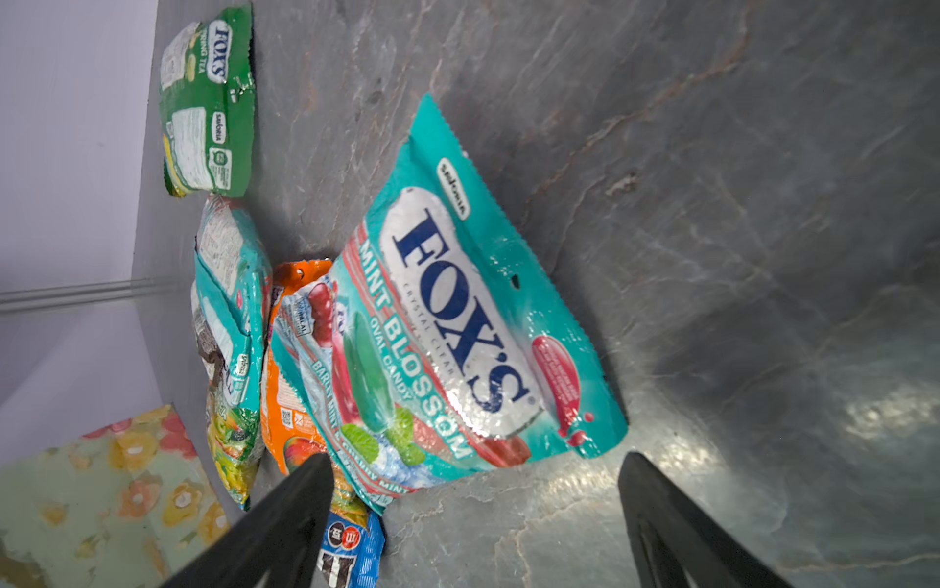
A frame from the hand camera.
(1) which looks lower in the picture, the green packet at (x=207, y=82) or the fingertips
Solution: In the picture, the fingertips appear lower than the green packet at (x=207, y=82).
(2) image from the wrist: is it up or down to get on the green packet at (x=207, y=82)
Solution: Up, toward the green packet at (x=207, y=82).
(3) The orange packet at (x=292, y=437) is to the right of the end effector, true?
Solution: no
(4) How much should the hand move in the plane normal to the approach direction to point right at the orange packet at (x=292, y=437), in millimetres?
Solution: In the gripper's frame, pointing the fingers straight at the orange packet at (x=292, y=437) calls for a shift of 120 millimetres left and 96 millimetres down.
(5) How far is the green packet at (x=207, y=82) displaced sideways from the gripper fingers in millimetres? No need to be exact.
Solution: About 203 millimetres left.
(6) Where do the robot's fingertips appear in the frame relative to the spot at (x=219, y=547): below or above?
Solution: In the frame, the robot's fingertips are above the spot at (x=219, y=547).
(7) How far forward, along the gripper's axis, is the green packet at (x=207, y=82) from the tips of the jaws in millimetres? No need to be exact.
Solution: 233 millimetres more.
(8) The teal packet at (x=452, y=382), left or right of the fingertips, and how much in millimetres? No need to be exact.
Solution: Roughly 7 millimetres left for the teal packet at (x=452, y=382).
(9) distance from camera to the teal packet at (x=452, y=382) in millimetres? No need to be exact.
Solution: 126 millimetres, roughly.
